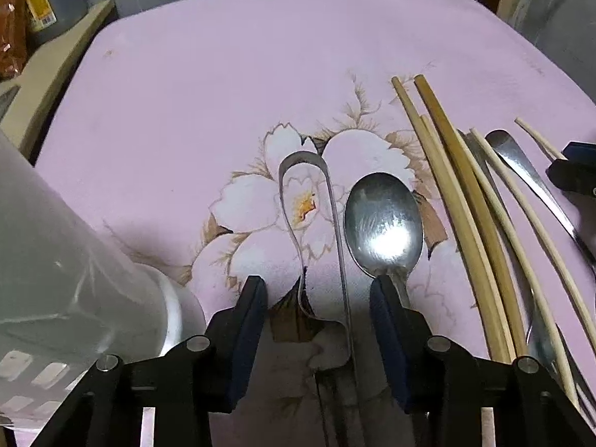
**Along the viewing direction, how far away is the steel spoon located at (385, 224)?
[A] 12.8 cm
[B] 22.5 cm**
[A] 12.8 cm

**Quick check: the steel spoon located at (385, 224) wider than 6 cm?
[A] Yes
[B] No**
[B] No

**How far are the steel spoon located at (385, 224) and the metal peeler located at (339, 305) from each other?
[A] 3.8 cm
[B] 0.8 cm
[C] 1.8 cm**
[A] 3.8 cm

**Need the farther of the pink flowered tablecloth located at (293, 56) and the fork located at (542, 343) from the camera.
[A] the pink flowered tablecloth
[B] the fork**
[A] the pink flowered tablecloth

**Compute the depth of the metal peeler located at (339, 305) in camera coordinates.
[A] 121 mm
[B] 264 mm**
[A] 121 mm

